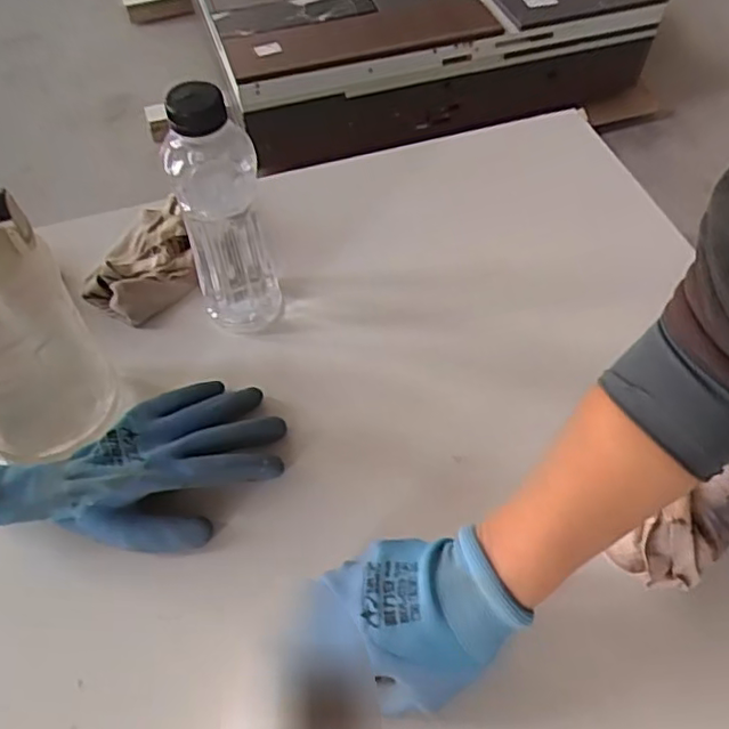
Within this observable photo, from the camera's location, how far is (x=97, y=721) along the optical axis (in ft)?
1.479

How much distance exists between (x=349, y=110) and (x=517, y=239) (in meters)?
1.418

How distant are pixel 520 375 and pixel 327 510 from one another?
0.675 feet

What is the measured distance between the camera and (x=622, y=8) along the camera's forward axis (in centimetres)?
211.1

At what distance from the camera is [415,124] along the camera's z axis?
81.27 inches

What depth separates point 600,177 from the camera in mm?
737

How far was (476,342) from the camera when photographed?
0.629m

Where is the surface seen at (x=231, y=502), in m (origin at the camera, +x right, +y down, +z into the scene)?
(-0.102, 0.106, 0.536)

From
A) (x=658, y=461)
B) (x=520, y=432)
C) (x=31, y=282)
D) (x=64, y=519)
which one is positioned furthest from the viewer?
(x=520, y=432)

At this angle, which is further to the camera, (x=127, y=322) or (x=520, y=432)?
(x=127, y=322)

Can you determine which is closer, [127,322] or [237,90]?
[127,322]

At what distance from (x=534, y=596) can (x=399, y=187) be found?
0.483 m

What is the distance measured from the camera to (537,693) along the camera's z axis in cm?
45.3

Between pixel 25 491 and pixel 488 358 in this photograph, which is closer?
pixel 25 491

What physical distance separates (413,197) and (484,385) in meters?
0.245

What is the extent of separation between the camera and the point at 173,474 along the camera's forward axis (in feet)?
1.653

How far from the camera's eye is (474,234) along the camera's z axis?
27.67 inches

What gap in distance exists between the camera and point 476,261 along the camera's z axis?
68.7cm

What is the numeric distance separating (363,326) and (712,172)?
2.120m

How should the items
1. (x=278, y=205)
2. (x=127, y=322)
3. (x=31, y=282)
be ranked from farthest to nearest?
(x=278, y=205), (x=127, y=322), (x=31, y=282)

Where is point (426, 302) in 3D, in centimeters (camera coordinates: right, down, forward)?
(5.8, -5.8, 65.6)

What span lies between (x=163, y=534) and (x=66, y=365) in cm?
14.1

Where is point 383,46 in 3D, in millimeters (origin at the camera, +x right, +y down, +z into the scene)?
(52, -851, 1858)
